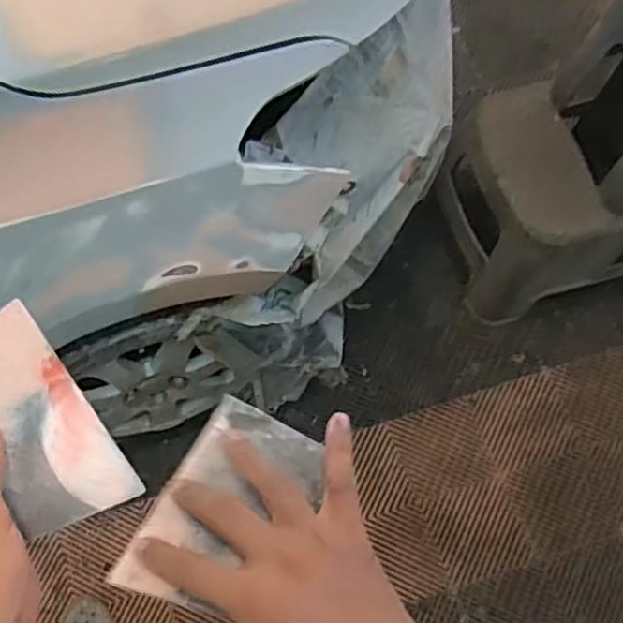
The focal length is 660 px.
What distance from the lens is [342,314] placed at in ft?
5.285

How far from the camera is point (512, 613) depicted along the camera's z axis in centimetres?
141.1

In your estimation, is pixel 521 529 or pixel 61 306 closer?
pixel 61 306

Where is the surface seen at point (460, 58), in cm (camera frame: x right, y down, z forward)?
(37.4, -64.9, 207.3)

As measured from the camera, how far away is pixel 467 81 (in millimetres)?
2028

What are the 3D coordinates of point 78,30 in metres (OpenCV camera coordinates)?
(-0.270, -0.303, 0.789)

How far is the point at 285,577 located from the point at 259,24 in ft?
2.376

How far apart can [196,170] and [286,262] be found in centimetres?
22.1

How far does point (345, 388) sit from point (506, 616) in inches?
24.38

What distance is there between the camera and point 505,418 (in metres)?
1.627

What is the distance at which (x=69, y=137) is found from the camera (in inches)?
31.94

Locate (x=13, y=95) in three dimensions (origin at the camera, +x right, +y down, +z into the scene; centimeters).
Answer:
(-33.7, -23.2, 75.7)

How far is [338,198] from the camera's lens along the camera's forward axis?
3.457ft

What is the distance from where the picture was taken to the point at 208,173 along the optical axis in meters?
0.879

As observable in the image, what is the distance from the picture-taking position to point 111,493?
0.381 metres

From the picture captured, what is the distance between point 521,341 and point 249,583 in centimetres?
148.4

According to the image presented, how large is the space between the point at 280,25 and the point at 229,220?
0.231 m

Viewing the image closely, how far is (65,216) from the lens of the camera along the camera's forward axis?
0.829m

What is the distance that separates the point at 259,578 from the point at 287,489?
0.188ft
